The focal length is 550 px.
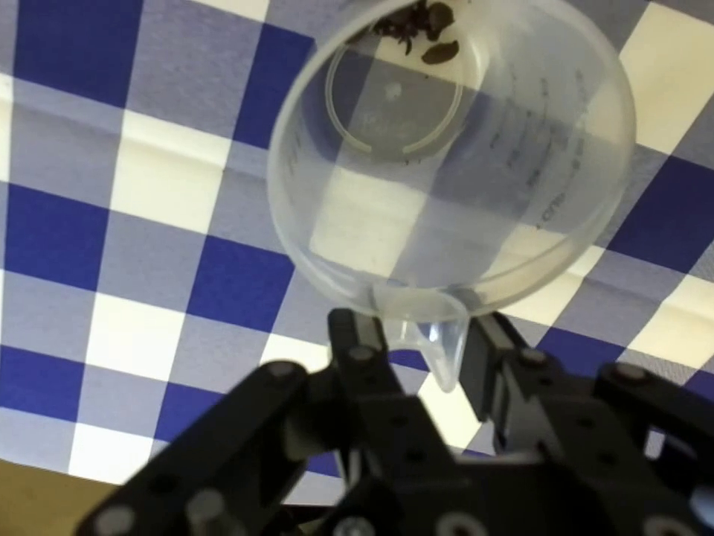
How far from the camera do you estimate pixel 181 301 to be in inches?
9.70

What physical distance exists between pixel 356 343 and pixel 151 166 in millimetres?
126

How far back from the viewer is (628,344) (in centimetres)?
28.4

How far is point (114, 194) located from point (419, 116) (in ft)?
0.415

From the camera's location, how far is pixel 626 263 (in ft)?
0.848

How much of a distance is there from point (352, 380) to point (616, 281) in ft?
0.619

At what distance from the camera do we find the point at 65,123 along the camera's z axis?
20.0 cm

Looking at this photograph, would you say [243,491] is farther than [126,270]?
No

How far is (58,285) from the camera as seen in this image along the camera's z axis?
0.774 ft

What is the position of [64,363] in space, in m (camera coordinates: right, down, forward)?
(-0.144, 0.047, 0.259)

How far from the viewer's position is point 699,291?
0.889 ft

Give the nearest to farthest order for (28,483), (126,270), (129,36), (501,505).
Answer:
(501,505)
(129,36)
(126,270)
(28,483)

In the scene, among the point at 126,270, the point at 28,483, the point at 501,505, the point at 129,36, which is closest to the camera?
the point at 501,505

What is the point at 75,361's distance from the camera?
259 millimetres

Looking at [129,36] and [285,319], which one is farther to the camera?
[285,319]

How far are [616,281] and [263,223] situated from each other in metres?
0.165

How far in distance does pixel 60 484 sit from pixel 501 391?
161.4 centimetres

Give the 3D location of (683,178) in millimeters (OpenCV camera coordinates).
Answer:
(134, -37, 239)

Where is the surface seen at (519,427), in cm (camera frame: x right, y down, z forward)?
(3.2, 3.2, 11.1)

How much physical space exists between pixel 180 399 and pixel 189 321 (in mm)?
51

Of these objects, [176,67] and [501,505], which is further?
[176,67]

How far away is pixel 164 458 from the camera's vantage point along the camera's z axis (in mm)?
92

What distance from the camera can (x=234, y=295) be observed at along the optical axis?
0.248 metres
